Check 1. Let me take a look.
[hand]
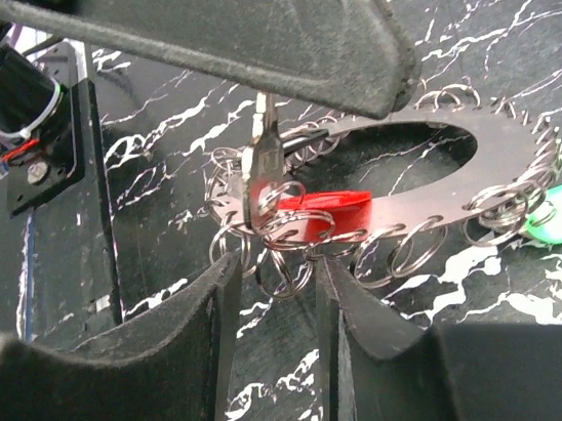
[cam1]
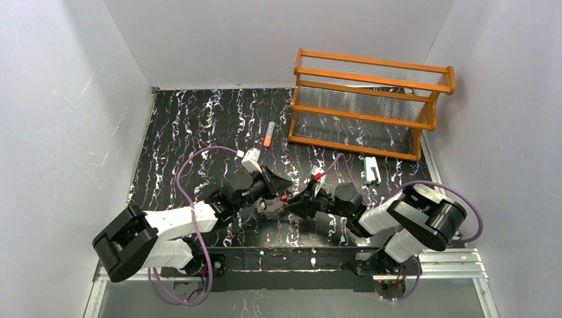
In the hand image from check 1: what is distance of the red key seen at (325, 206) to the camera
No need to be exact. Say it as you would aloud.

Fifteen centimetres

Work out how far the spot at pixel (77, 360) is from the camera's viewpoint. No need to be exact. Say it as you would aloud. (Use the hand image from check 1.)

Four centimetres

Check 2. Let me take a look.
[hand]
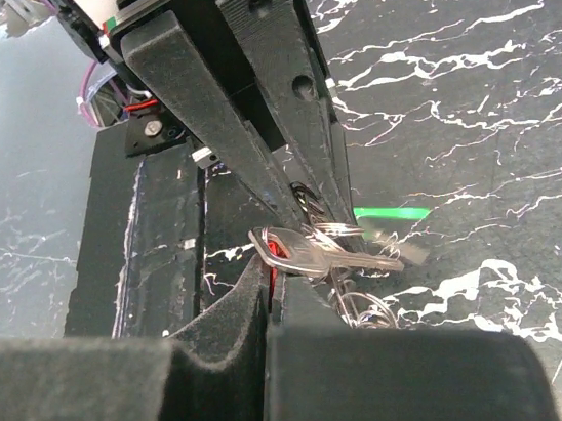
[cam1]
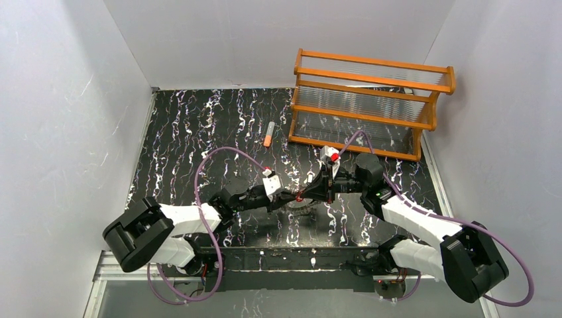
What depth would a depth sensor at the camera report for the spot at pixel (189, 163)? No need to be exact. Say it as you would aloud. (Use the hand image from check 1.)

Thirty centimetres

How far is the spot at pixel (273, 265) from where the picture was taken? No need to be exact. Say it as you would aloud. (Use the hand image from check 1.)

Twenty-three centimetres

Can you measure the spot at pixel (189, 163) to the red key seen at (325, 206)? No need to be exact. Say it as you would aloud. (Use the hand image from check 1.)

Sixteen centimetres

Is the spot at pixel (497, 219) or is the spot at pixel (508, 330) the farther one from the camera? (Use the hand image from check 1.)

The spot at pixel (497, 219)

